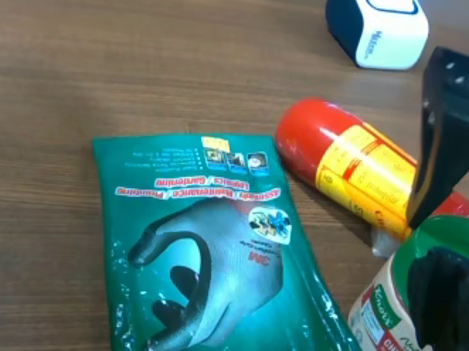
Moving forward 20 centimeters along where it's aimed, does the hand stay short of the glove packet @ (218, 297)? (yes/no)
No
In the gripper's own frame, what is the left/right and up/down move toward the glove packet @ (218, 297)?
Right: 0.8 centimeters and down: 12.6 centimeters
